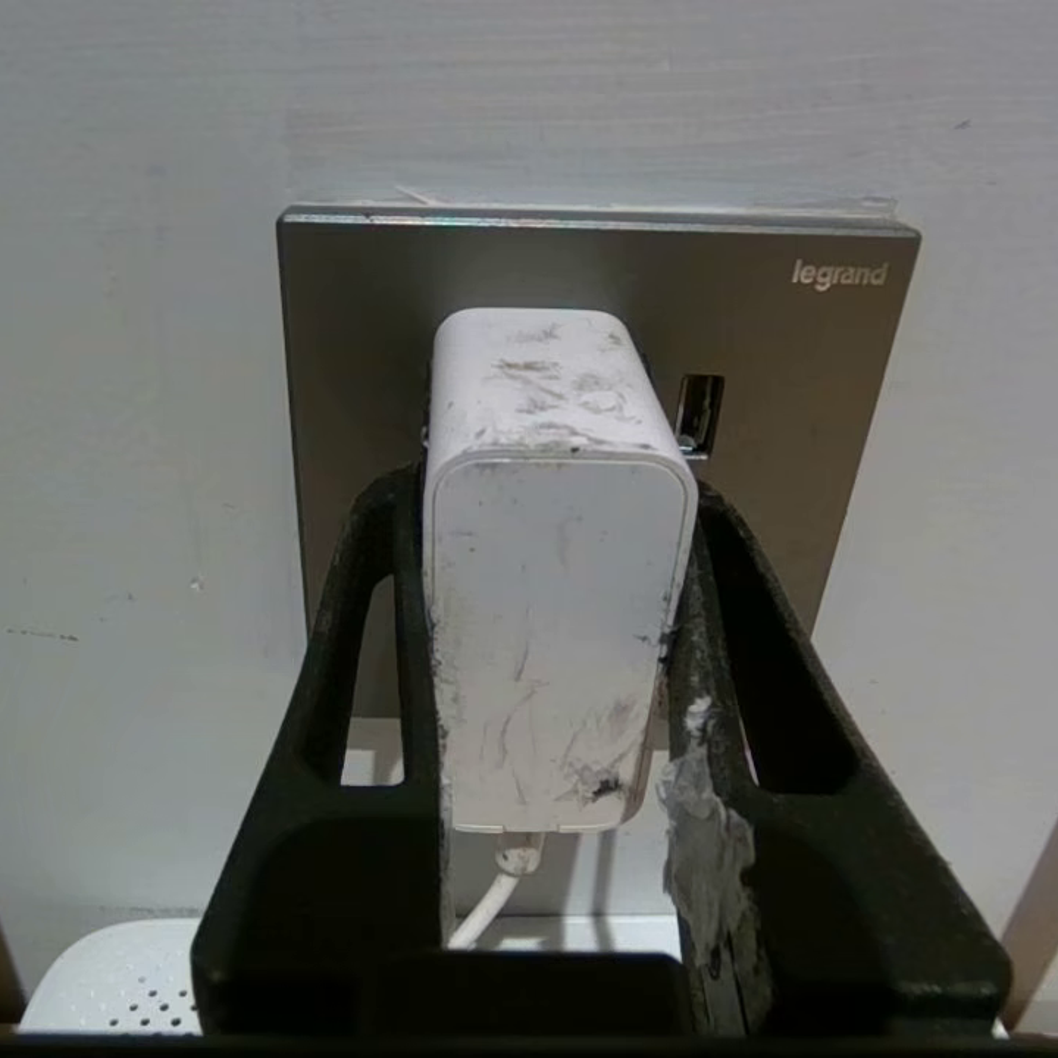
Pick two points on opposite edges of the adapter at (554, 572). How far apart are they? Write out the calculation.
Physical span ~ 3.0 cm
Endpoints: (422, 566), (684, 578)
Apparent span = sqrt((684 - 422)**2 + (578 - 566)**2) = 262 px
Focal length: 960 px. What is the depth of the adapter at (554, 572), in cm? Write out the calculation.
Distance = focal length * physical span / apparent span = 960 * 3.0 / 262 = 11.0 cm
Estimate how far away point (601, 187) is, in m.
0.142
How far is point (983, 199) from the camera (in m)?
0.145
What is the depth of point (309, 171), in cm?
14.1
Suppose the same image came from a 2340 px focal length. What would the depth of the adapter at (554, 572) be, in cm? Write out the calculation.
Distance = focal length * physical span / apparent span = 2340 * 3.0 / 262 = 26.8 cm
